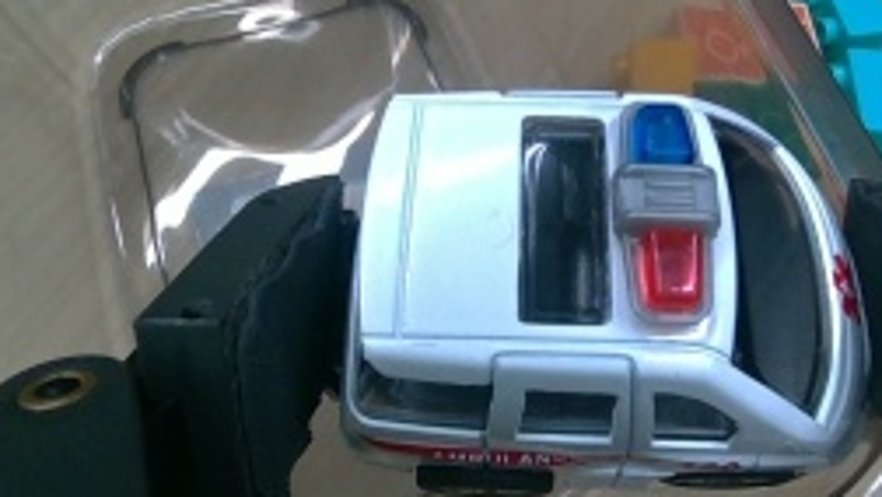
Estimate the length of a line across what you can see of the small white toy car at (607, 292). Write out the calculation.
True size ≈ 5.6 cm
Endpoints: (355, 292), (855, 292)
Size in the image = 855 - 355 = 500 px
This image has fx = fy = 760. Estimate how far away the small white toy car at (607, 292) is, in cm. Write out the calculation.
Distance from the camera = focal length × true size / size in the image = 760 × 5.6 / 500 = 8.5 cm
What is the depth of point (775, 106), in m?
0.128
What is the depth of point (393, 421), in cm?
8.0
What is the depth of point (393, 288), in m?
0.081
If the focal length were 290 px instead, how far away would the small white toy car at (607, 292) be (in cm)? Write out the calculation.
Distance from the camera = focal length × true size / size in the image = 290 × 5.6 / 500 = 3.2 cm
